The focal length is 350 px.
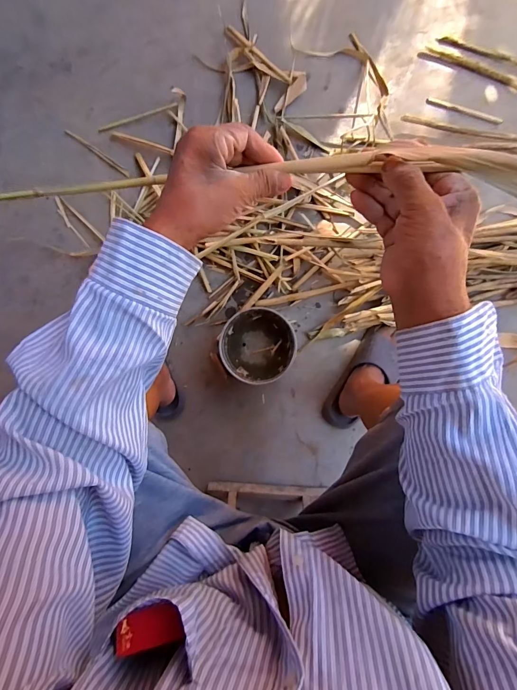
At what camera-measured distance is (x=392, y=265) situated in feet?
0.97

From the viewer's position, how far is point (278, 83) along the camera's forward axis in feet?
2.61

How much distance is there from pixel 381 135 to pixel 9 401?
0.88 metres

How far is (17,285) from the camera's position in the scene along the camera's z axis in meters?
0.87

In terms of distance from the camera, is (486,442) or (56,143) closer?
(486,442)

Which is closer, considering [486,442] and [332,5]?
[486,442]

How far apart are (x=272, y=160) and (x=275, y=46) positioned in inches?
27.83

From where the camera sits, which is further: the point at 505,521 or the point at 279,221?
the point at 279,221

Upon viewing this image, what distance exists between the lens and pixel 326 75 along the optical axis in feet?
2.65

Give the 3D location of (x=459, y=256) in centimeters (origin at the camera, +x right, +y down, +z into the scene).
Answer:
(14.8, -6.5, 25.9)

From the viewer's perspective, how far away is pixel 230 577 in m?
0.35

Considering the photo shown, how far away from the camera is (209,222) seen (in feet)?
0.96

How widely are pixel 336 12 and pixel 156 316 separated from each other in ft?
3.06

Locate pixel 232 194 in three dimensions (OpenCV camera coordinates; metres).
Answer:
(-0.022, -0.123, 0.288)

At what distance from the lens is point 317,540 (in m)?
0.44

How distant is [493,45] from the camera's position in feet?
2.65

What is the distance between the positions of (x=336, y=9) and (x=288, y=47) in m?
0.14

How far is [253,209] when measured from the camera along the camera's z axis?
76.5cm

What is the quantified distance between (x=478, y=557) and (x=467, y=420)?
4.24 inches

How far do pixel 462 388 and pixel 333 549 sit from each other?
0.902 ft

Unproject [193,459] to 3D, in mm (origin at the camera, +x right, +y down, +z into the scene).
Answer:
(-155, 274, 841)
